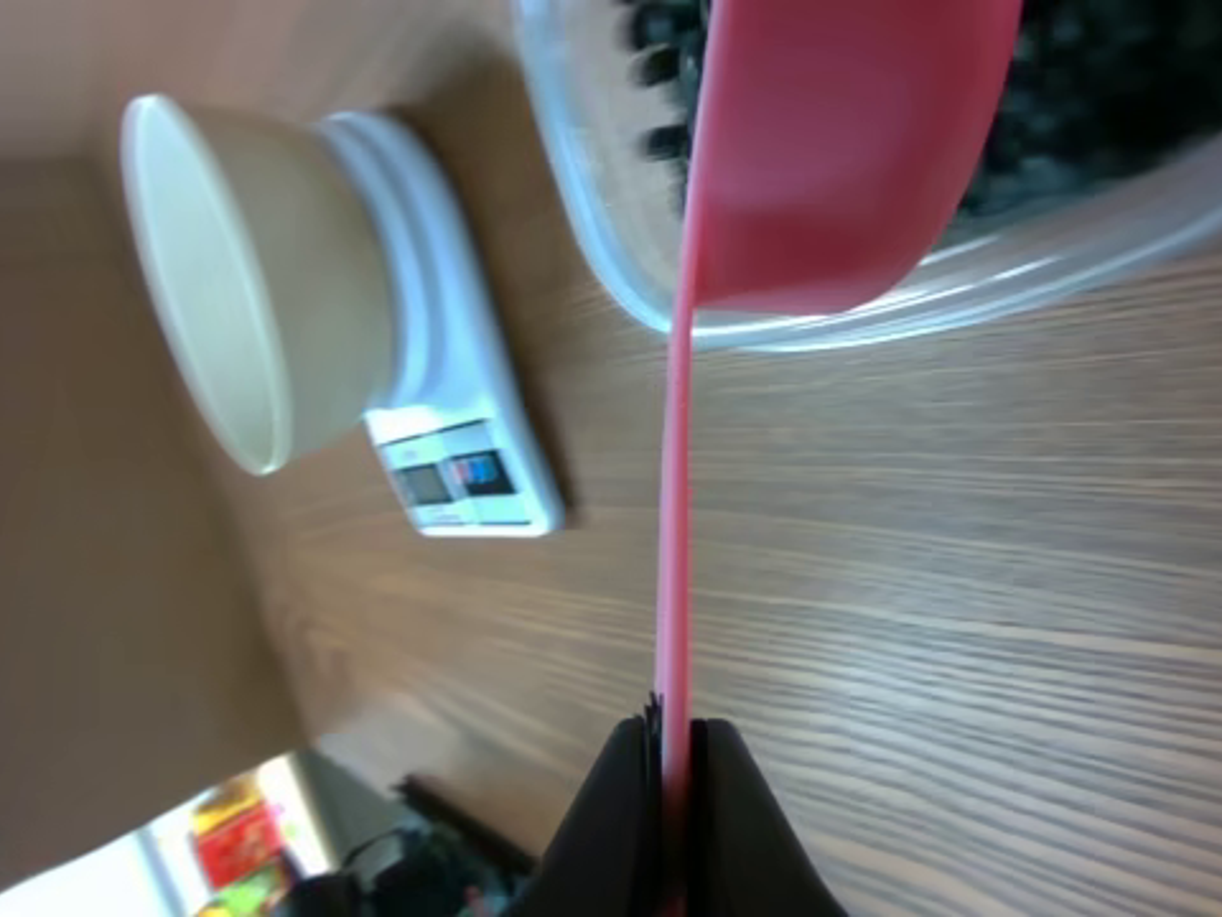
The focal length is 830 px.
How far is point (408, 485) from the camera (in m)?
0.483
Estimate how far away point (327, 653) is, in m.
0.870
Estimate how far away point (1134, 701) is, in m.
0.215
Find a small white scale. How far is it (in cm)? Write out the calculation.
Position in the image: (451, 436)
Edges: (343, 115), (488, 536)
Size in the image = √((488 − 343)² + (536 − 115)²) = 445 px
Real size ≈ 21.3 cm
Depth = focal length × real size ÷ size in the image = 830 × 21.3 ÷ 445 = 39.7 cm
